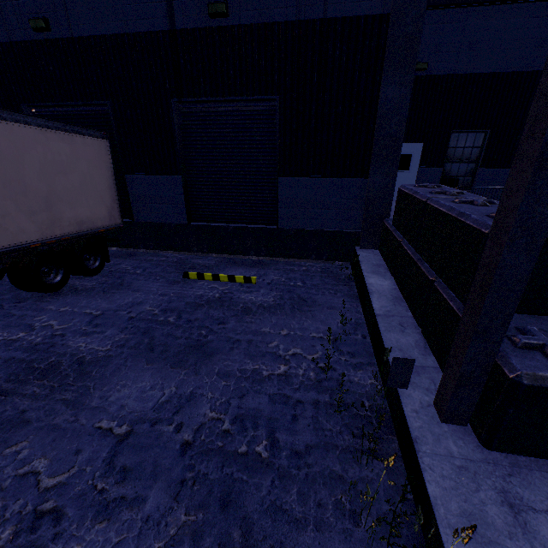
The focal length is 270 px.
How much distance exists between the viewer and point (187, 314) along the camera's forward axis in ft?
19.7

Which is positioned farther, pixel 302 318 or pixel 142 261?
pixel 142 261

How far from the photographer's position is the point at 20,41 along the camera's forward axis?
768 cm

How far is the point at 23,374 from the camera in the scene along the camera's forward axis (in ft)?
13.7

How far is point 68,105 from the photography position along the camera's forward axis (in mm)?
8328

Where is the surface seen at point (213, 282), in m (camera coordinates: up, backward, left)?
(-0.23, -7.78, 1.71)

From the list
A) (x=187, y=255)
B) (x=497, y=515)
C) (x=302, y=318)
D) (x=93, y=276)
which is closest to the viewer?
(x=497, y=515)

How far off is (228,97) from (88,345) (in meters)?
6.78

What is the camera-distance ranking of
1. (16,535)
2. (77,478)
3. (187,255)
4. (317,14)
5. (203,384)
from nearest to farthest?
1. (16,535)
2. (77,478)
3. (203,384)
4. (317,14)
5. (187,255)

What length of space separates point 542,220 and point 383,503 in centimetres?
281

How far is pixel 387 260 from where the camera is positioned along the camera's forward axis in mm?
6828

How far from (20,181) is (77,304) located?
2.90 meters

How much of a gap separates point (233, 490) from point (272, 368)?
1830 mm

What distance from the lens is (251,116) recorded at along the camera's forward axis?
300 inches

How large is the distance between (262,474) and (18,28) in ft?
40.0

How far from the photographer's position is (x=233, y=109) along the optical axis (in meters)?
7.64

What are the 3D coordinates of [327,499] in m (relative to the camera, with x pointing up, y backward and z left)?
(-2.17, -2.63, -0.51)

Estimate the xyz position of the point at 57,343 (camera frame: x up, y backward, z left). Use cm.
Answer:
(-126, -494, 390)

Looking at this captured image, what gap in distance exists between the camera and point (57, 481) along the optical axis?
276 cm

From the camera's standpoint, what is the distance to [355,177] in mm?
7555

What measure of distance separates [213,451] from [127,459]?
0.92 metres

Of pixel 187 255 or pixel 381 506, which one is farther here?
pixel 187 255

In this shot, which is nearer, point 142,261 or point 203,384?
point 203,384
